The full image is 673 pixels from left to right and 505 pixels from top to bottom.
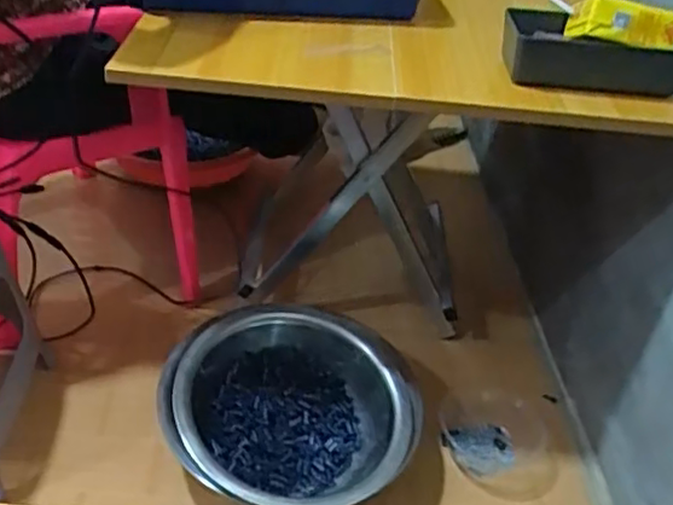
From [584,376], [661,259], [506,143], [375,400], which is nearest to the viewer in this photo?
[661,259]

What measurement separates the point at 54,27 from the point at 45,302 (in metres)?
0.514

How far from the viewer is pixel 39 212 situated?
4.307 ft

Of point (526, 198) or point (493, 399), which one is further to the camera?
point (526, 198)

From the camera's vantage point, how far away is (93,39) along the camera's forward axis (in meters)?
0.862

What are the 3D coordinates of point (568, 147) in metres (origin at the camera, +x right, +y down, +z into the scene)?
(0.425, -0.194, 1.356)

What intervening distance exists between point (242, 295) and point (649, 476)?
605 mm

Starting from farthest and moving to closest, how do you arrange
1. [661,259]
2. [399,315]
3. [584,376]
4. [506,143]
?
[506,143], [399,315], [584,376], [661,259]

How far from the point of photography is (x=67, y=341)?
1076 millimetres

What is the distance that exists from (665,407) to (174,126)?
30.40 inches

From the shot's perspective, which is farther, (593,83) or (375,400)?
(375,400)

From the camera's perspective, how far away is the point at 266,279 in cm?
111.0

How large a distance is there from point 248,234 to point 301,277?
25.4 centimetres

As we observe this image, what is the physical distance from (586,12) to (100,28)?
562 mm

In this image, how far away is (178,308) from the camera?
1.196 metres

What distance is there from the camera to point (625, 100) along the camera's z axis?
76.0cm

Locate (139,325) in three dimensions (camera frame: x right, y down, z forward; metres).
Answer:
(-0.333, 0.124, 1.166)

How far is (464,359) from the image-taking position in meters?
1.200

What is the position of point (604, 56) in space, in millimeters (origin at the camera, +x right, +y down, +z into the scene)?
(268, -199, 743)

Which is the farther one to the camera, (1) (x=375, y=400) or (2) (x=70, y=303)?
(2) (x=70, y=303)

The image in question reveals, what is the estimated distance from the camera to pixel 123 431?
3.136 feet

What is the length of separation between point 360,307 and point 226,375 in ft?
1.054

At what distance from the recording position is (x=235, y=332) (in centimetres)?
98.2
